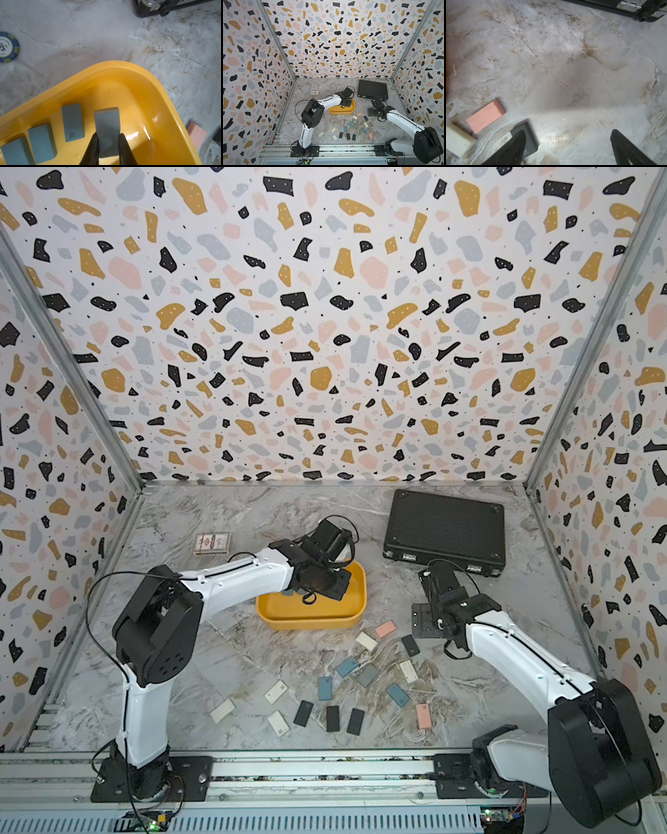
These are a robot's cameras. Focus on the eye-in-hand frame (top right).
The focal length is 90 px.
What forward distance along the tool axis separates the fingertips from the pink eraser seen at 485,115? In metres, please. Roughly 0.038 meters
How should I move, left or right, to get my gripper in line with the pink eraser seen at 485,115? Left
